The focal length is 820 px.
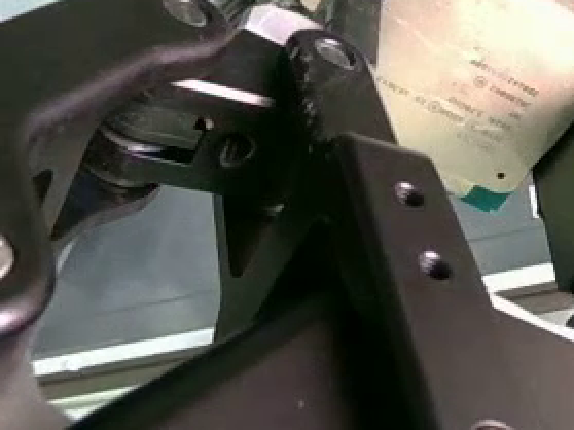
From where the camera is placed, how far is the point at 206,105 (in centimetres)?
10.7

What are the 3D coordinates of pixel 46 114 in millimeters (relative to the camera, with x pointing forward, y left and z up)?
(84, 23, 10)

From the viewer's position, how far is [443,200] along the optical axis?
0.089 meters

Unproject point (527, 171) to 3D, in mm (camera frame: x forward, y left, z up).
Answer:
(154, -47, 8)

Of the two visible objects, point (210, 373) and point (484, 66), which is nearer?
point (210, 373)

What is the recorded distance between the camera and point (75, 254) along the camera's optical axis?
1.115ft

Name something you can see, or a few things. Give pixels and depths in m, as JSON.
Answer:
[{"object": "cpu", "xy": [490, 64], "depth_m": 0.143}]

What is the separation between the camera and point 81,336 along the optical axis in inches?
11.36

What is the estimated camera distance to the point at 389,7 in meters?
0.136

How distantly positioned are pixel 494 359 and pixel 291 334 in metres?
0.018

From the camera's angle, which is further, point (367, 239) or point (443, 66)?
point (443, 66)

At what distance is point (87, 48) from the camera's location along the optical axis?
9.4cm

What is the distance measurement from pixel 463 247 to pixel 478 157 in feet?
0.244

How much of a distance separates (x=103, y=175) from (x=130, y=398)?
4.6 cm

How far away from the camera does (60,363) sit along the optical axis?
0.286 metres

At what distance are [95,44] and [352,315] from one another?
0.141 feet

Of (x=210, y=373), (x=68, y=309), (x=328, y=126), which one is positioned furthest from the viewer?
(x=68, y=309)

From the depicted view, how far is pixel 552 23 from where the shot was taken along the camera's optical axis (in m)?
0.137
